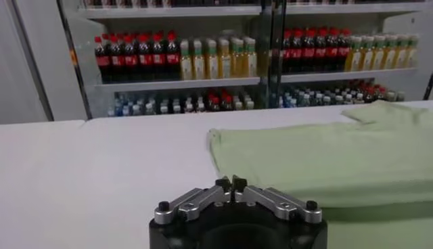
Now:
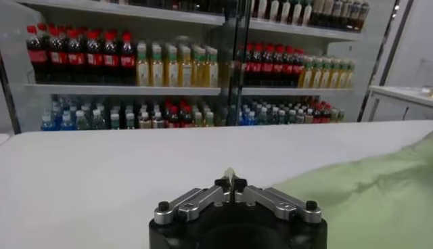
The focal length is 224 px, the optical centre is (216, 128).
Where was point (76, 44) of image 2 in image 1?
[131, 48]
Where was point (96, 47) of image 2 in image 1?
[146, 48]
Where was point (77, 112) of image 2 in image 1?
[133, 106]
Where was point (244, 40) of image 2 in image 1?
[282, 27]
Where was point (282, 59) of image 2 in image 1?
[325, 43]
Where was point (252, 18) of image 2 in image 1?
[289, 3]
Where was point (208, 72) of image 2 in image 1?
[247, 62]
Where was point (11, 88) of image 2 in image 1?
[86, 89]
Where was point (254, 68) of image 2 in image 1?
[294, 55]
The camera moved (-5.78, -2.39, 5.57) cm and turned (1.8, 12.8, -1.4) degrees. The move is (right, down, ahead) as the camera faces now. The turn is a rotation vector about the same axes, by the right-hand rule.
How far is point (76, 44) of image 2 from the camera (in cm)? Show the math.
Match in image 1: (131, 48)
Lens distortion: small
With the camera's turn undone = (131, 48) rotated by (-1.8, -12.8, 1.4) degrees = (71, 44)
Parallax in x = 71 - 76 = -5 px, too small to triangulate
Depth ≈ 97.6 cm
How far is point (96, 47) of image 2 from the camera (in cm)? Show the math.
Match in image 1: (146, 48)
Lens distortion: small
With the camera's turn undone = (146, 48) rotated by (-1.8, -12.8, 1.4) degrees = (89, 46)
Parallax in x = 89 - 96 = -7 px, too small to triangulate
Depth ≈ 100.4 cm
